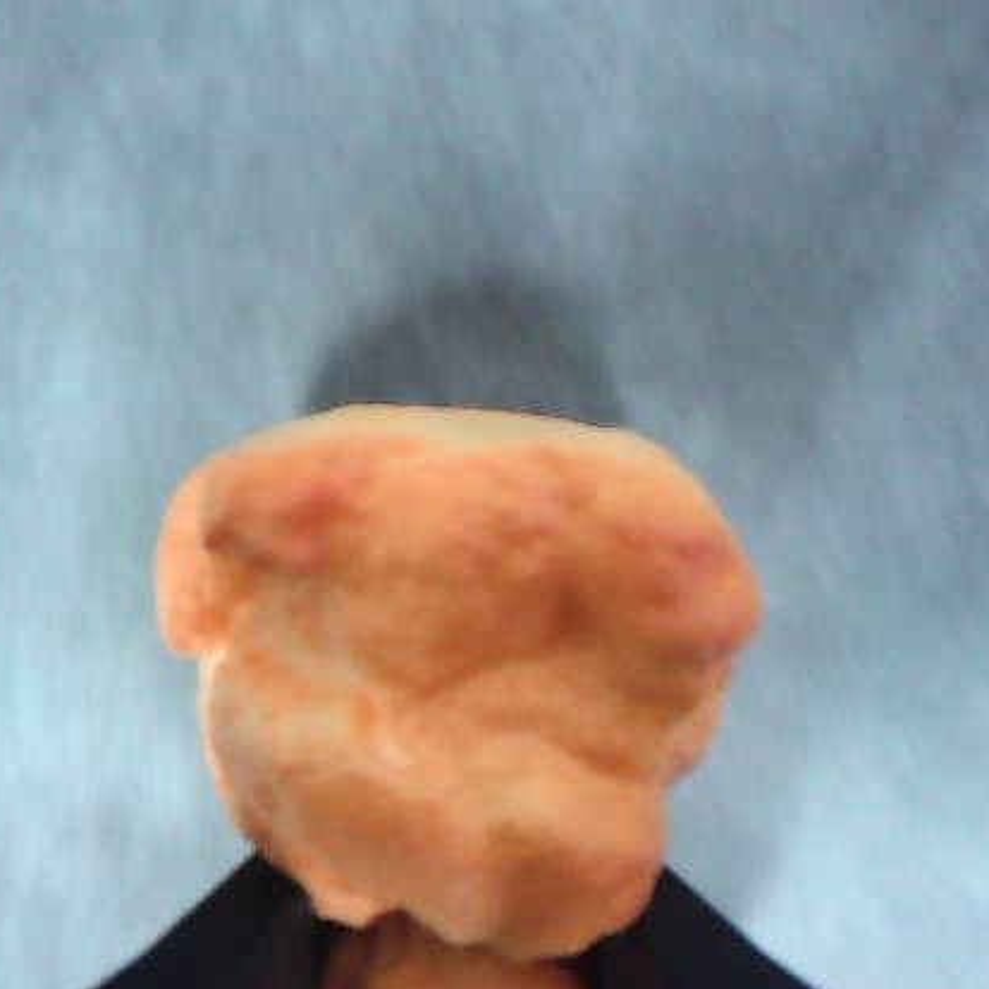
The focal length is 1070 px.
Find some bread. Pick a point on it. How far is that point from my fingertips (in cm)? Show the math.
Where the fingertips would meet: at (452, 828), depth ≈ 12.3 cm
Bread: at (464, 622), depth ≈ 8.4 cm
Forward = object depth - fingertip depth = 8.4 - 12.3 = -3.9 cm
Right of the fingertips ≈ 0.1 cm
Down from the fingertips ≈ -2.6 cm
Straight-line distance = sqrt(forward^2 + right^2 + down^2) = sqrt((-3.9)^2 + 0.1^2 + (-2.6)^2) = 4.7 cm
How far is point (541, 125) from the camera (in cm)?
11.5
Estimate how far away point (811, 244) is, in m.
0.117
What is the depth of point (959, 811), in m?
0.138
